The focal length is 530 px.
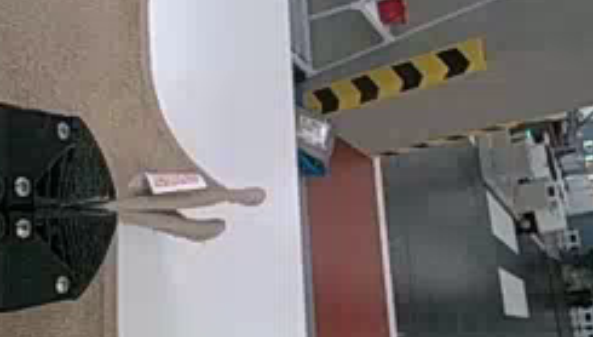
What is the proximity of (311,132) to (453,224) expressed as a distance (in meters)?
3.00

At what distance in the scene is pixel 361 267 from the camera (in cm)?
279.2

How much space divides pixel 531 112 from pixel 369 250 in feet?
3.57

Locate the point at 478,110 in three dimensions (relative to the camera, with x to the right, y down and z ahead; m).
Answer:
(0.846, -0.268, 2.479)

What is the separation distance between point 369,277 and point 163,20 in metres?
2.61

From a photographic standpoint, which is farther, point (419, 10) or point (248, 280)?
point (419, 10)

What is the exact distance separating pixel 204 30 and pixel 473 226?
541.8 cm

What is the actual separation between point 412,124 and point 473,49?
1.924 ft

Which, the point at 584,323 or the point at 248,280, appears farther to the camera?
the point at 584,323

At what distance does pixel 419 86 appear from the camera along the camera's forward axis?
2.22 m

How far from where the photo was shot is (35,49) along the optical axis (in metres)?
0.28

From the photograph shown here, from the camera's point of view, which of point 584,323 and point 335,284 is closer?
point 335,284

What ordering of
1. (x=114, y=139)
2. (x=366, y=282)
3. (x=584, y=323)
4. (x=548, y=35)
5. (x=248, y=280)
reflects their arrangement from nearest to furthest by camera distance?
1. (x=114, y=139)
2. (x=248, y=280)
3. (x=548, y=35)
4. (x=366, y=282)
5. (x=584, y=323)

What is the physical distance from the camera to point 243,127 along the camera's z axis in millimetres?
450

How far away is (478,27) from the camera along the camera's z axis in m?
2.08

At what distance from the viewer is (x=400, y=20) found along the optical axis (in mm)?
2076

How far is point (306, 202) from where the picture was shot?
2401 millimetres

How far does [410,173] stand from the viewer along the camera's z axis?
390.6cm

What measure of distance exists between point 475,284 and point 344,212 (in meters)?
2.83

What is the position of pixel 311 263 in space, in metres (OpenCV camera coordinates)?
(0.064, 0.423, 2.324)

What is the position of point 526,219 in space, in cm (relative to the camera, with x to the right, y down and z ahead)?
(375.0, 83.8, 855.3)

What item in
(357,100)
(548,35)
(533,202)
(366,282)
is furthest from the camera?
(533,202)

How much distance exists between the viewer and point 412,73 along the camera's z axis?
2.21m
